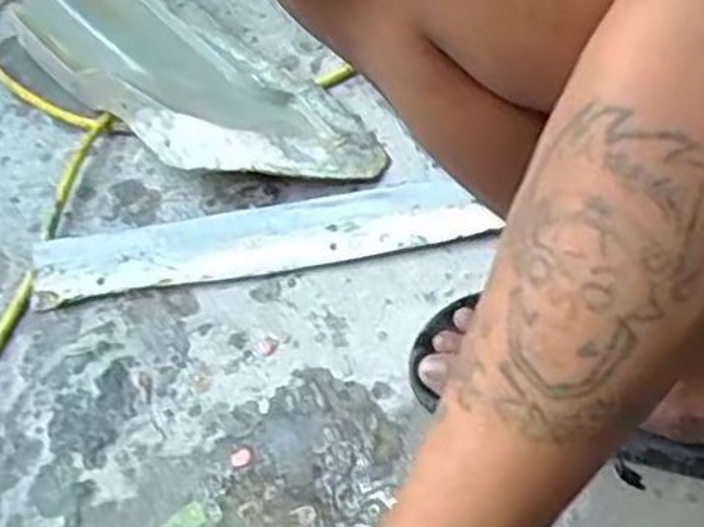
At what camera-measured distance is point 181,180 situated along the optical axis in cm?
78.9

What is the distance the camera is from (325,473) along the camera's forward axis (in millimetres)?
625

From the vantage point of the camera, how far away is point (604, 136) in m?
0.237

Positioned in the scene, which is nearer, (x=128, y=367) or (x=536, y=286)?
(x=536, y=286)

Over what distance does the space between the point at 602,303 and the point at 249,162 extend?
0.521m

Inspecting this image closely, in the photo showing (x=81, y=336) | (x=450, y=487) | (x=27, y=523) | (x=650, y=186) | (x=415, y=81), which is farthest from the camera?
(x=81, y=336)

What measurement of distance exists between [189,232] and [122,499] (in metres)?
0.219

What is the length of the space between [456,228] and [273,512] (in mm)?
260

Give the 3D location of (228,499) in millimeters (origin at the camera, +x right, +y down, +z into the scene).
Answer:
(-86, 165, 628)

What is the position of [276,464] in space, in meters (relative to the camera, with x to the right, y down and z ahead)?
(-0.053, 0.143, 0.633)

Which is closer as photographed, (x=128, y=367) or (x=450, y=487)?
(x=450, y=487)

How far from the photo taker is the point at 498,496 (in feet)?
0.855

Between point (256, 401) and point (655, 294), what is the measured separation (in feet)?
1.533

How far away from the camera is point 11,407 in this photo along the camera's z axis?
2.288 feet

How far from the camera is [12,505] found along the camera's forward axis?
654 millimetres

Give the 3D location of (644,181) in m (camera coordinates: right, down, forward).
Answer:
(0.080, -0.022, 0.233)

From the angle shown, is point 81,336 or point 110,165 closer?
point 81,336

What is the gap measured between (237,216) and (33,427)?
0.224 meters

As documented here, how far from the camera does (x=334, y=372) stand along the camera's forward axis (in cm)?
67.1

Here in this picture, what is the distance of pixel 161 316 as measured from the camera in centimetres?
72.3

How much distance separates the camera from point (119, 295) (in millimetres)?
733

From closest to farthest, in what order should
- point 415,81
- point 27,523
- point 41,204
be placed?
point 415,81, point 27,523, point 41,204

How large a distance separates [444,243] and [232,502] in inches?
9.98
